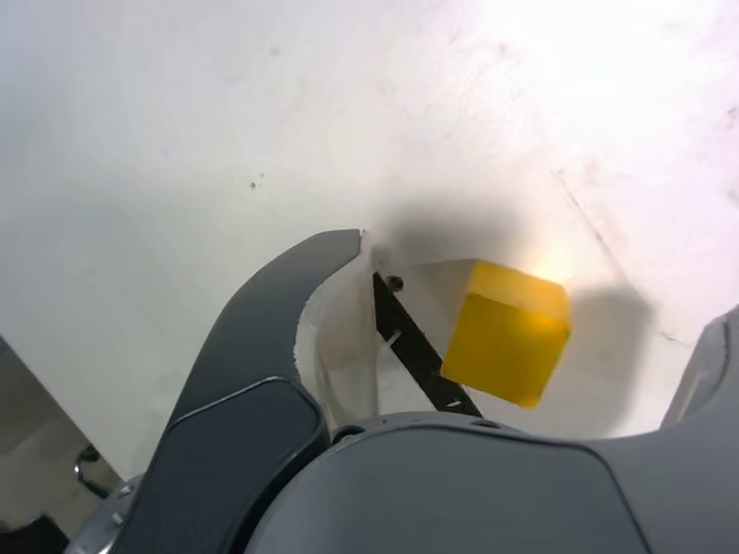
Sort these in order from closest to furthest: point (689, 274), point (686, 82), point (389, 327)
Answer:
point (686, 82)
point (689, 274)
point (389, 327)

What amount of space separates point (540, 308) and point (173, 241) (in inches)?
7.87

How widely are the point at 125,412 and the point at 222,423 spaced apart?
0.31 metres

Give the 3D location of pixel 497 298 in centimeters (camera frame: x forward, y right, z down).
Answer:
(17.3, 5.0, 0.8)

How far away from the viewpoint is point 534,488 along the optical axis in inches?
2.04

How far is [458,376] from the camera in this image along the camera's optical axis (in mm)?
186

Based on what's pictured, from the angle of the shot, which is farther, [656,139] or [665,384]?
[665,384]

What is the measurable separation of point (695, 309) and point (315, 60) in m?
0.19

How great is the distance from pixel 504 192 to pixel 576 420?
12.0cm

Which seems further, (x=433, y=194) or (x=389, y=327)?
(x=389, y=327)

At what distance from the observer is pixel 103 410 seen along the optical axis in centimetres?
33.8

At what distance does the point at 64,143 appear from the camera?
257 millimetres

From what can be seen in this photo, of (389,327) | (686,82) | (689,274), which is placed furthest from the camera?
(389,327)

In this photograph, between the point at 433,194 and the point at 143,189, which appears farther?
the point at 143,189

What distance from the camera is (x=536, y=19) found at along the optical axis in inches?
6.59

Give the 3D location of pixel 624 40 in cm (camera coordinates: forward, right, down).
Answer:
(16.2, 9.3, -8.6)

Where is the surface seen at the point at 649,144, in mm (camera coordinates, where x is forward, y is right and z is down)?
(170, 108, -51)

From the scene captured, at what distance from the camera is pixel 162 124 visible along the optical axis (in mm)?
232

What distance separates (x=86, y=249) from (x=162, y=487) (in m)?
0.27

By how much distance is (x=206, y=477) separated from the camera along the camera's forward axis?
6.3 cm

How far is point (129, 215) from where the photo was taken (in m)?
0.26

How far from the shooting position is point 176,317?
28.0 centimetres

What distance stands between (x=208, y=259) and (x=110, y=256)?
7.3 cm
